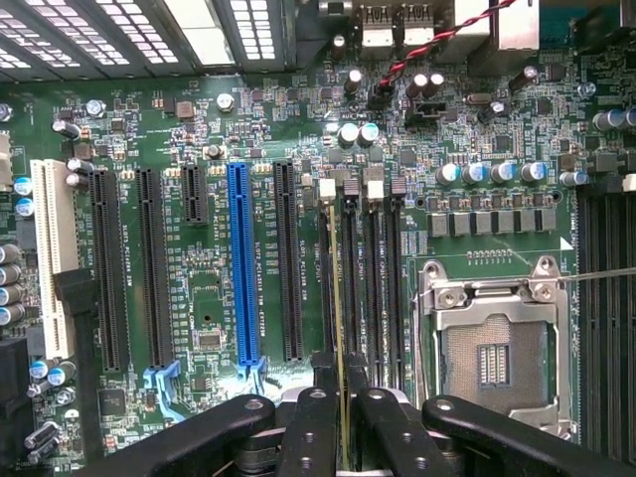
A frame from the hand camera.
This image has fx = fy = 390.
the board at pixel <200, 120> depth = 181 millimeters
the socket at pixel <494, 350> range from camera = 188 millimeters
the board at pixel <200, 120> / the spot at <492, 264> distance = 155 millimeters
